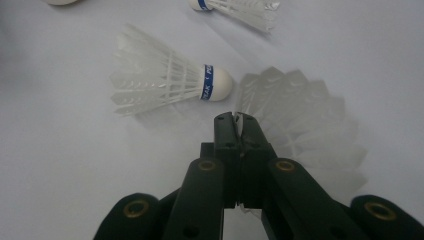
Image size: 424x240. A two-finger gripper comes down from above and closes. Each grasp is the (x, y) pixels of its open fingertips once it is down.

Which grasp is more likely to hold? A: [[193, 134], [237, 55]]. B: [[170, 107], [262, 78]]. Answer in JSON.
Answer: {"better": "A", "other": "finger_hits_object"}

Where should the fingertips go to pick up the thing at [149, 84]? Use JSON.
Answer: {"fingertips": [[146, 140], [166, 29]]}

